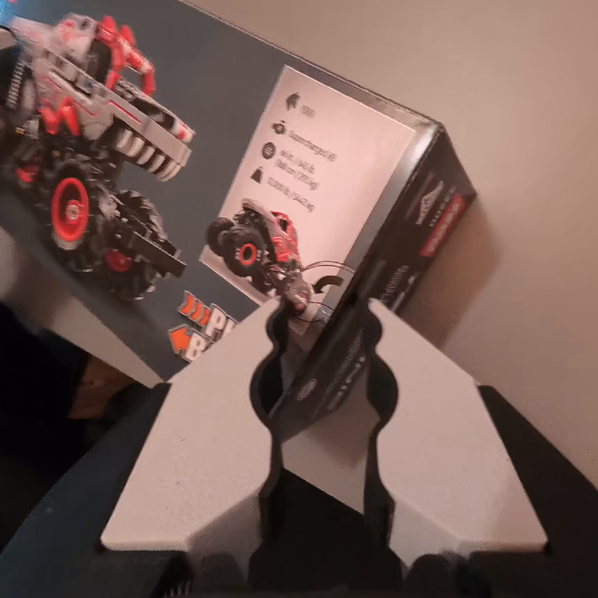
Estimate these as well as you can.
Query: How far is the spot at pixel column 114, row 168 from where the picture was taken? I need it in centimetres. Round it.
Result: 20cm
Query: How far is the spot at pixel column 365, row 135 from where the picture was taken? I need it in centimetres. Round it.
Result: 14cm
Query: How far is the spot at pixel column 585, row 255 from where the picture was taken? I need it in centimetres. Round it.
Result: 18cm
Query: How far is the spot at pixel column 402, row 370 from where the picture was taken? I need it in centimetres. Round it.
Result: 10cm
Query: How far is the spot at pixel column 400, row 526 from where the picture was taken? I need it in centimetres. Round it.
Result: 7cm
Query: How far is the spot at pixel column 597, row 159 from where the picture was taken? I need it in centimetres. Round it.
Result: 18cm
Query: What's the range from the camera to the spot at pixel column 112, row 536? I need it in centimetres. Round it.
Result: 6cm
